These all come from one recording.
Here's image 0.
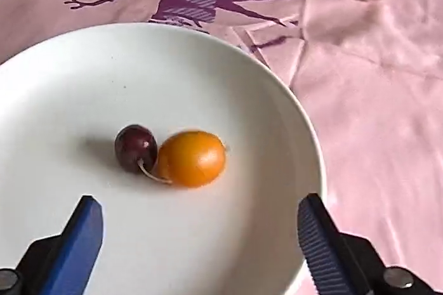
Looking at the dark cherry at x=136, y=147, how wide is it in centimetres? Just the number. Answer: 2.8
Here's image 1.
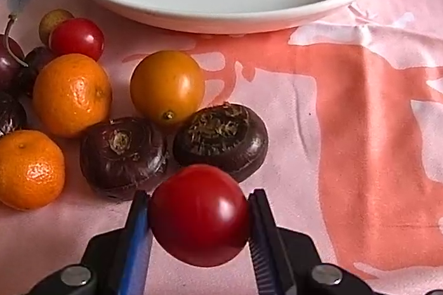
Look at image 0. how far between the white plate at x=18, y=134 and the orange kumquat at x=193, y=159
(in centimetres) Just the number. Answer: 13.5
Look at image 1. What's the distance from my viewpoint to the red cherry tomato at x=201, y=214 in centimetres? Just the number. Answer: 10.7
